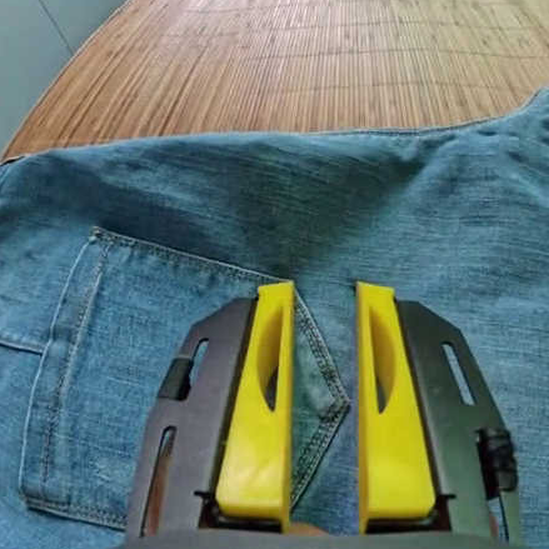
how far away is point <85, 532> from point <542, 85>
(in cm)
The distance is about 44.0 centimeters.

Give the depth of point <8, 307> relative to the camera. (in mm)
I'd say 189 millimeters.

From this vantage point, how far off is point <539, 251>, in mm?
Roughly 154 millimeters from the viewpoint.

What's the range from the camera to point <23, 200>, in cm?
20.8 centimeters.

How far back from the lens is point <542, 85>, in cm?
It's roughly 22.1 centimeters from the lens.

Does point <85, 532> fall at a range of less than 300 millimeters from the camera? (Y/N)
Y

